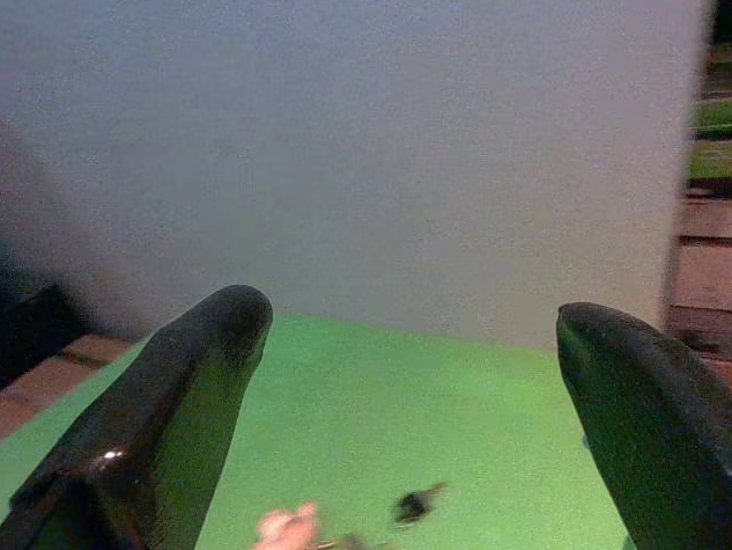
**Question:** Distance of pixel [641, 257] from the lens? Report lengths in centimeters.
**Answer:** 36.9cm

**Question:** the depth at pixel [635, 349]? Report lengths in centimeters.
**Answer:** 7.4cm

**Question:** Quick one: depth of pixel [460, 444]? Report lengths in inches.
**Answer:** 15.8in

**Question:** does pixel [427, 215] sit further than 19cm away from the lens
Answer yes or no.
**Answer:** Yes

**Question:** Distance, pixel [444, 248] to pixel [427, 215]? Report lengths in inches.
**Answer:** 1.4in

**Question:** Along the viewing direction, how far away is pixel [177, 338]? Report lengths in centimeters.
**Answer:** 7.5cm

